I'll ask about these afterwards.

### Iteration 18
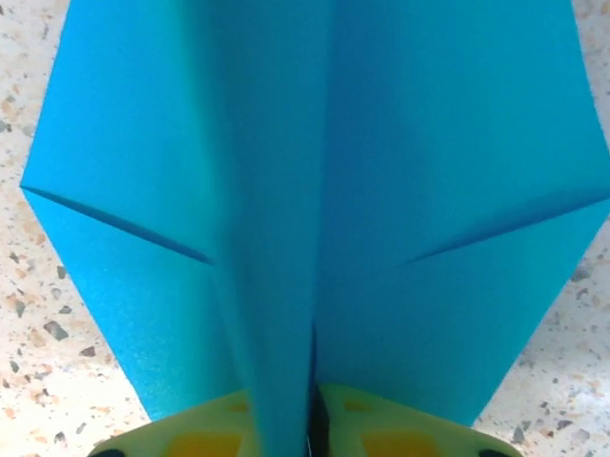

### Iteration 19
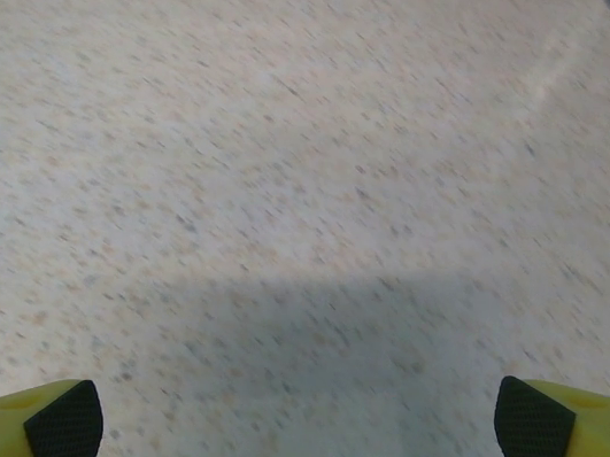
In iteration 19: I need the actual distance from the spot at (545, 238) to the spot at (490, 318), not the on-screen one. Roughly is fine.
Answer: 2 in.
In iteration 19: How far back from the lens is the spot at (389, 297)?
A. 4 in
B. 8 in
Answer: B.
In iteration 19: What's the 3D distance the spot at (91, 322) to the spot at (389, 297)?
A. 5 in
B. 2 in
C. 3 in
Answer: A.
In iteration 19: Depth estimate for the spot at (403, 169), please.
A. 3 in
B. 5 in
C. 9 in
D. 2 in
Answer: C.
